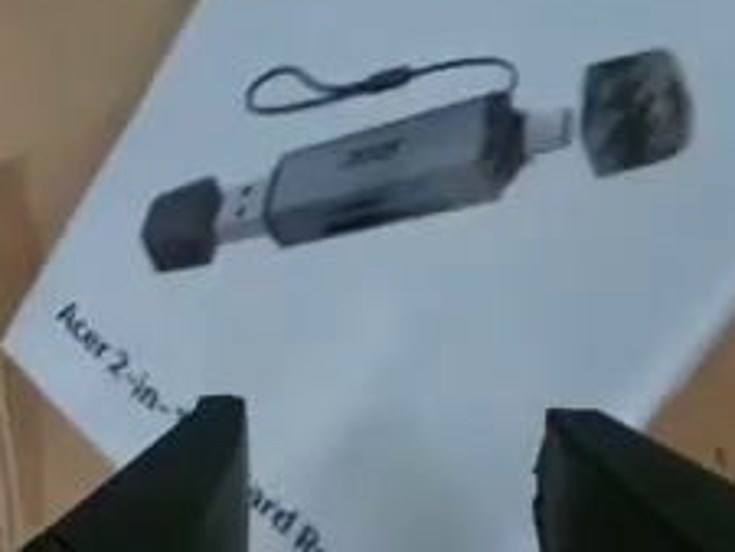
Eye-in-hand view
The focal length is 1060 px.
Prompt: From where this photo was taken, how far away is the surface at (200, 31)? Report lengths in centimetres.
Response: Roughly 15 cm from the viewpoint.

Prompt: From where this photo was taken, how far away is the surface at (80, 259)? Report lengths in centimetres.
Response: Roughly 16 cm from the viewpoint.

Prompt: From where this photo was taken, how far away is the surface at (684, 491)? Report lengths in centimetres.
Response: Roughly 8 cm from the viewpoint.

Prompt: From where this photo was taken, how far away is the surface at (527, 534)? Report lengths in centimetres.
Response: Roughly 13 cm from the viewpoint.

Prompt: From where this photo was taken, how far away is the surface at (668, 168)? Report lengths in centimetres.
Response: Roughly 12 cm from the viewpoint.

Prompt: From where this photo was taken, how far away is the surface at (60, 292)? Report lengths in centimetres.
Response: Roughly 16 cm from the viewpoint.

